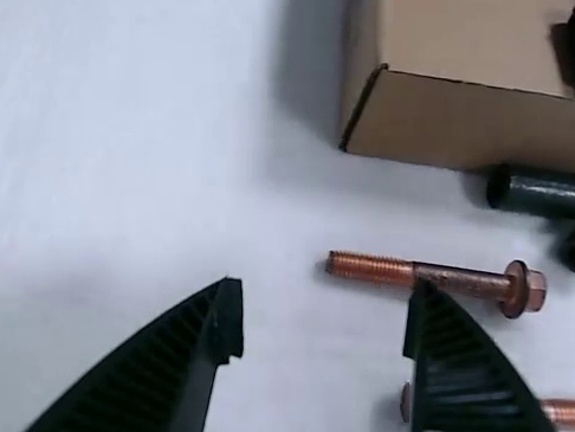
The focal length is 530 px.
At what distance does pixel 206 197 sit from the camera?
0.20 meters

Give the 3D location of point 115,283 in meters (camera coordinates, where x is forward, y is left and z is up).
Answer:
(0.183, 0.059, -0.023)

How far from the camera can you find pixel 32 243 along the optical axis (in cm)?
18.5

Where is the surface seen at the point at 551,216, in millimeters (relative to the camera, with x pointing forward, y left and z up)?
(212, -102, 0)

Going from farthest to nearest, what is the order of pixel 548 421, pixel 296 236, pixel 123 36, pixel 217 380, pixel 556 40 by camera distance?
pixel 556 40
pixel 123 36
pixel 296 236
pixel 217 380
pixel 548 421

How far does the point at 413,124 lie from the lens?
0.656 ft

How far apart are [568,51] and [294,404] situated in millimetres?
210

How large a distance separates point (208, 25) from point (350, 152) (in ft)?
0.30

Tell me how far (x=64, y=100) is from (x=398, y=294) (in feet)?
0.50

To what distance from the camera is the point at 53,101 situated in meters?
0.21

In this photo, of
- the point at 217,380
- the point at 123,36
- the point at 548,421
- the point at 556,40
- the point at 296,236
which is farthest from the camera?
the point at 556,40

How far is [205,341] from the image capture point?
4.30 inches

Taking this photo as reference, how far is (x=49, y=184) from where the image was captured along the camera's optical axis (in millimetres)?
196

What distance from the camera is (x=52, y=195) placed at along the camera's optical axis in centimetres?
19.4

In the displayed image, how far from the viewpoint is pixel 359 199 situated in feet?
0.69

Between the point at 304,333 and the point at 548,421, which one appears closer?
the point at 548,421

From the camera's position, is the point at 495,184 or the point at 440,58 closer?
the point at 495,184

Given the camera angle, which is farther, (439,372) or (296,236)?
(296,236)

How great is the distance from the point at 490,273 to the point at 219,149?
0.366ft

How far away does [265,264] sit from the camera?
0.634ft

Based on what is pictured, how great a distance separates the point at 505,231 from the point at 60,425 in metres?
0.18

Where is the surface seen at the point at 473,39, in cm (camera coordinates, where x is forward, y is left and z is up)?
(25.6, -8.8, 8.3)
